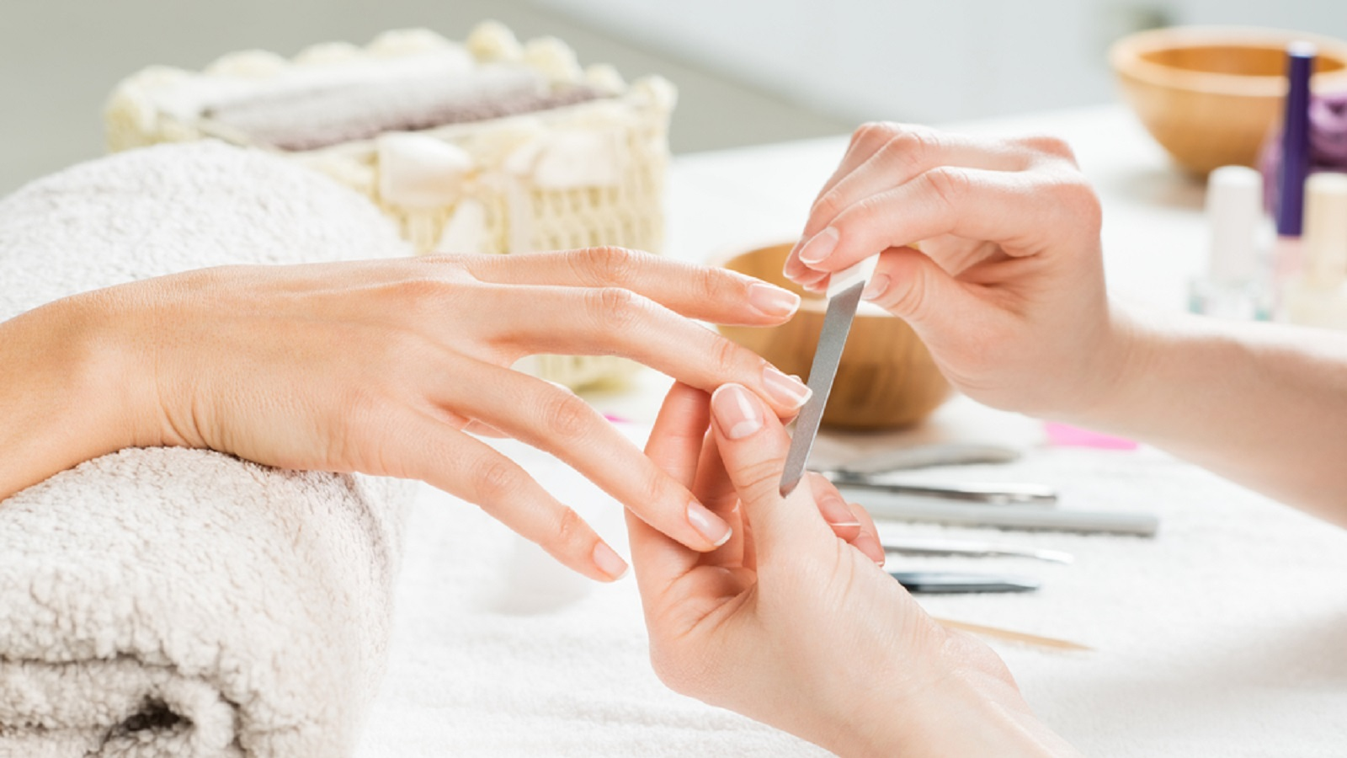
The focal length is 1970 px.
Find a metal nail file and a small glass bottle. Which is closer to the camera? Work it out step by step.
Metal nail file: at (825, 365), depth ≈ 61.6 cm
Small glass bottle: at (1236, 250), depth ≈ 91.1 cm
Comparison: 61.6 < 91.1
Answer: metal nail file
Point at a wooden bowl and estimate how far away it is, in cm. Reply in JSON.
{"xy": [866, 356], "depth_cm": 78.4}
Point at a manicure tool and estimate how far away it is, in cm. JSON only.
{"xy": [1007, 515], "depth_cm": 74.0}
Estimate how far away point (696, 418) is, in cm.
61.7
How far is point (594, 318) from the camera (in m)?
0.592
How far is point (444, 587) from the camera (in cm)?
70.0
